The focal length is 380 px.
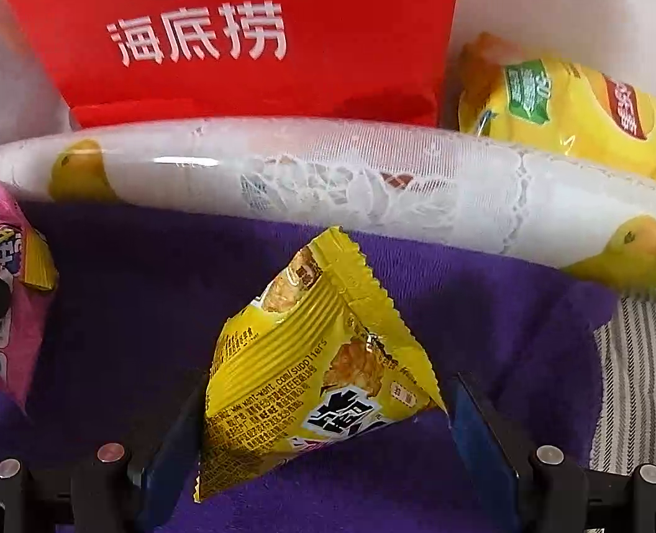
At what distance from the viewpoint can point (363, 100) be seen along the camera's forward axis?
15.4 cm

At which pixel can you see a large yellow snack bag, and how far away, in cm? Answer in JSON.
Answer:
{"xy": [566, 122], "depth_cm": 16.1}

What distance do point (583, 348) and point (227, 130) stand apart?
15.4cm

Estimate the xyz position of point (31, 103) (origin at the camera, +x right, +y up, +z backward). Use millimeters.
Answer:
(-205, 115, -187)

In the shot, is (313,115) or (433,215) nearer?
(433,215)

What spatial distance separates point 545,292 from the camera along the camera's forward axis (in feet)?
0.411

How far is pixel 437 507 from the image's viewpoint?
0.117 meters

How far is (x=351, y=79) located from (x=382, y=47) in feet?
0.068

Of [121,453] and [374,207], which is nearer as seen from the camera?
[121,453]

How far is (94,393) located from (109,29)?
0.174m

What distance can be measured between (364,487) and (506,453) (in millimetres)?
75

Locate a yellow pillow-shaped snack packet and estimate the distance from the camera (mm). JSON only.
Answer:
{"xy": [317, 376], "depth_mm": 82}

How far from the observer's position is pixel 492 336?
13.2 centimetres

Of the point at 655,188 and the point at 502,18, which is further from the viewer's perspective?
the point at 502,18

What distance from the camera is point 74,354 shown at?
0.508 ft

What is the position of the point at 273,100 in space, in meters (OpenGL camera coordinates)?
(-0.025, 0.076, -0.163)

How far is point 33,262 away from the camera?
0.130 m

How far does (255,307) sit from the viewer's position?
0.086 metres

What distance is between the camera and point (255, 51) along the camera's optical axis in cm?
14.1
